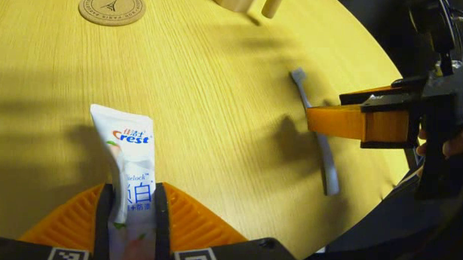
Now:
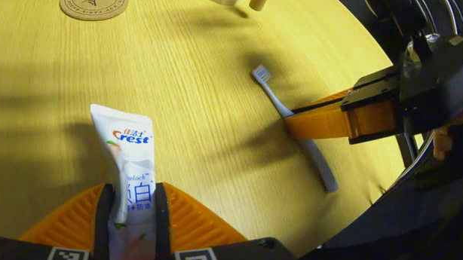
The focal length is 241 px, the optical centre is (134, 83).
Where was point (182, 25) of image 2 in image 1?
[199, 31]
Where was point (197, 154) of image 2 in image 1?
[216, 155]
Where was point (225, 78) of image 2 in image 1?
[241, 83]
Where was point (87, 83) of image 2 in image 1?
[110, 87]
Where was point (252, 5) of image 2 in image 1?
[265, 13]
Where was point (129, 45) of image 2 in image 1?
[149, 50]
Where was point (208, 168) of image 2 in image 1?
[227, 169]
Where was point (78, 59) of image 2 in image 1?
[100, 64]
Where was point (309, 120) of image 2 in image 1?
[321, 123]
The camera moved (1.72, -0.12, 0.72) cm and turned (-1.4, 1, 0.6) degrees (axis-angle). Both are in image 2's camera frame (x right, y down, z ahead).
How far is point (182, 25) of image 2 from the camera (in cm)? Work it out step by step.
Same point in image 1: (199, 31)
Lens distortion: too large to triangulate
Depth: about 29.4 cm
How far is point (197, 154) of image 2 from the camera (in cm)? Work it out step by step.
Same point in image 1: (216, 155)
Lens distortion: too large to triangulate
Depth: about 19.7 cm
